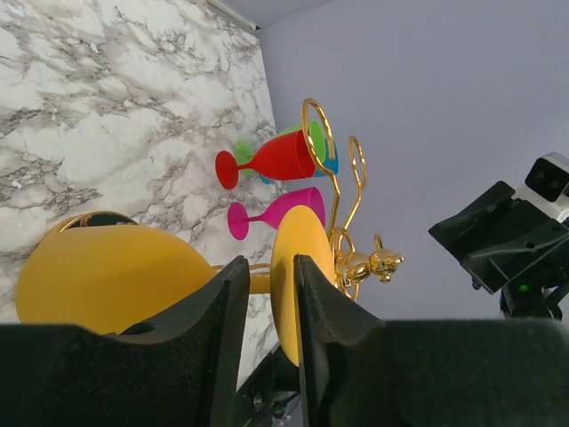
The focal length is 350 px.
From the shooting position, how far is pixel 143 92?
0.496 metres

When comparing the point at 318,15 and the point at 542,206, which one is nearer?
the point at 542,206

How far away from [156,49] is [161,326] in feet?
1.841

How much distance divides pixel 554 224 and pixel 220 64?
0.617 m

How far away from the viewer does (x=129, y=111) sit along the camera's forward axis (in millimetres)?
468

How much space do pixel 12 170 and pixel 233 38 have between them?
0.565 metres

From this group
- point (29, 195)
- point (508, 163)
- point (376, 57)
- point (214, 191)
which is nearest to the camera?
point (29, 195)

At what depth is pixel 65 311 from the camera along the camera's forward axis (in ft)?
0.599

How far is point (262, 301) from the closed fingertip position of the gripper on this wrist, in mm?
604

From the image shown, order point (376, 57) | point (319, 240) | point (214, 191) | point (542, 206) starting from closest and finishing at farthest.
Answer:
1. point (319, 240)
2. point (542, 206)
3. point (214, 191)
4. point (376, 57)

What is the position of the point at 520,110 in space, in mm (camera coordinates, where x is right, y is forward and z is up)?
(486, 720, 224)

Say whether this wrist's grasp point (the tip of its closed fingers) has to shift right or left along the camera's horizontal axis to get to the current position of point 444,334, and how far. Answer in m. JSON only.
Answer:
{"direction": "right", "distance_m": 0.022}

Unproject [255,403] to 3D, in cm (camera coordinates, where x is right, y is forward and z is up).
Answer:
(-6.0, 64.8, -34.6)

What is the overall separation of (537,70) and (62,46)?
2.706 feet

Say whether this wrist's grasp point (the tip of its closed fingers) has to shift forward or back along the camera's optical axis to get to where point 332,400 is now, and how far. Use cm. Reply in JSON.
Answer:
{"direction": "back", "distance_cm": 9.4}

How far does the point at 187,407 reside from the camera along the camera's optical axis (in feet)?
0.204

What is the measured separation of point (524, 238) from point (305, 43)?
0.723 meters

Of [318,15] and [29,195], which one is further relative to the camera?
[318,15]

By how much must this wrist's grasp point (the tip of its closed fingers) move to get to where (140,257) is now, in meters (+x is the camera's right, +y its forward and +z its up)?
(-0.072, 0.037, -0.003)

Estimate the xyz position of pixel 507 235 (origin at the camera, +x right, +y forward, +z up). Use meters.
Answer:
(0.244, 0.384, -0.019)

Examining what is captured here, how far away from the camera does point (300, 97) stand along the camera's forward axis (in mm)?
904

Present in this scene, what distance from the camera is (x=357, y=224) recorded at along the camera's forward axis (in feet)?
2.980

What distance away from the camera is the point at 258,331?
702 millimetres

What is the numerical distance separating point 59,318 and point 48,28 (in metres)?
0.354

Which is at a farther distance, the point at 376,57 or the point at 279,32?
the point at 279,32

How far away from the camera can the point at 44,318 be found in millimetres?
190

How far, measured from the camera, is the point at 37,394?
2.9 cm
